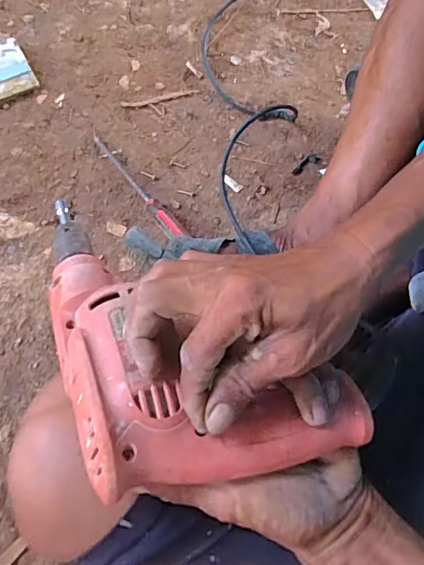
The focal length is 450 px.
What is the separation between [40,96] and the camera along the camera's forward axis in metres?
0.590

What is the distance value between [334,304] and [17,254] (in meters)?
0.418

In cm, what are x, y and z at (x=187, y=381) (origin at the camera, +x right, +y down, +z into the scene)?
(-1.3, 4.6, 26.4)

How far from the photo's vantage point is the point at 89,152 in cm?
57.4

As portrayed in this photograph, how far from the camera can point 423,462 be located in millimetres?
388

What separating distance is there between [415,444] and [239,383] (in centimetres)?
19.6

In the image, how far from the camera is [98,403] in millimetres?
283

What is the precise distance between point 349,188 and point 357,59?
29.3 centimetres

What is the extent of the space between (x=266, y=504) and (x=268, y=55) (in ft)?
1.834

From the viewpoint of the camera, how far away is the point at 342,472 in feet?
1.069

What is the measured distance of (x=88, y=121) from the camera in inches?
22.98

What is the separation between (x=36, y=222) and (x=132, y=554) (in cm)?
36.7

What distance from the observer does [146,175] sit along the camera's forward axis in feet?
1.878

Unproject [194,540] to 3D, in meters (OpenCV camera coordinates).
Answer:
(-0.011, 0.149, 0.338)

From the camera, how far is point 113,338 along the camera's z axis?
306 mm

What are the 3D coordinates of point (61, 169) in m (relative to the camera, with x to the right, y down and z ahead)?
(-0.197, -0.153, 0.572)

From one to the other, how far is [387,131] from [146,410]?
36.2 cm

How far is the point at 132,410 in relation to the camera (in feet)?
0.932
